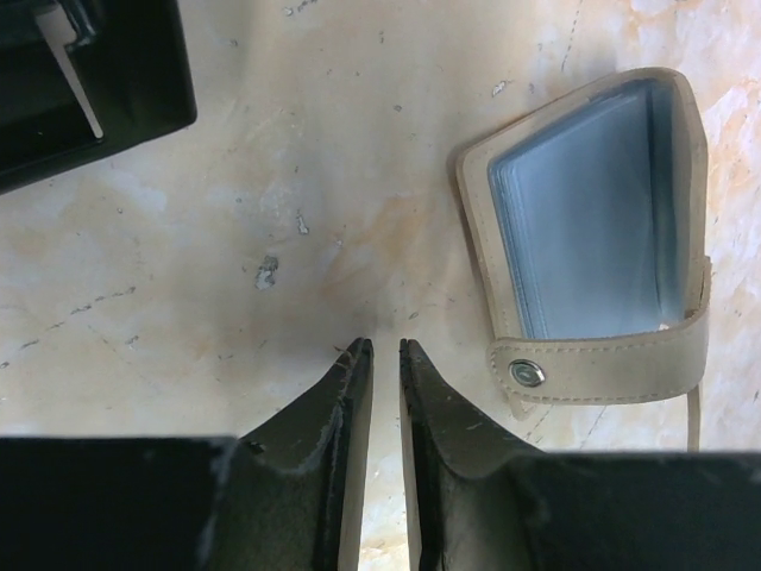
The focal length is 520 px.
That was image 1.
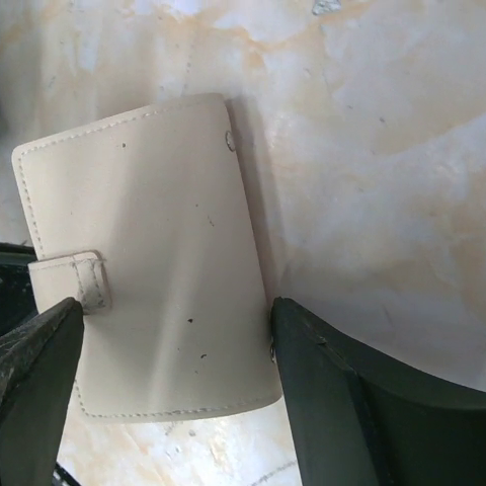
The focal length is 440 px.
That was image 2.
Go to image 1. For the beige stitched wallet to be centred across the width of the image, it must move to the left.
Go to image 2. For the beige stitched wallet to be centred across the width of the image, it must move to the right.
